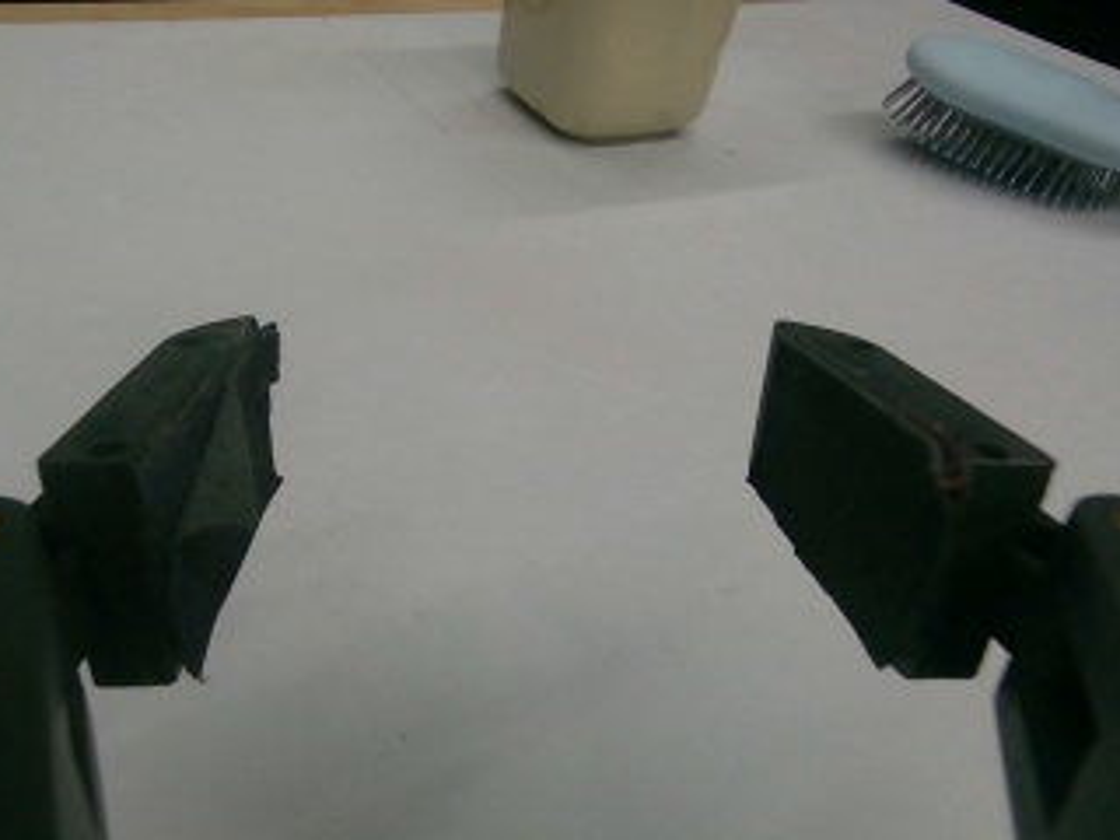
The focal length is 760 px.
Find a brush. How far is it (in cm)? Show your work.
Position in the image: (1002, 113)
Opposite edges: (1030, 195), (1078, 75)
Span in pixels = √((1078 − 1030)² + (195 − 75)²) = 129 px
Physical span ≈ 5.7 cm
Depth = focal length × physical span / span in pixels = 760 × 5.7 / 129 = 33.6 cm
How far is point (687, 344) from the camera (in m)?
0.234
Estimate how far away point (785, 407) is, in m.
0.101
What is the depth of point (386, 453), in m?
0.186
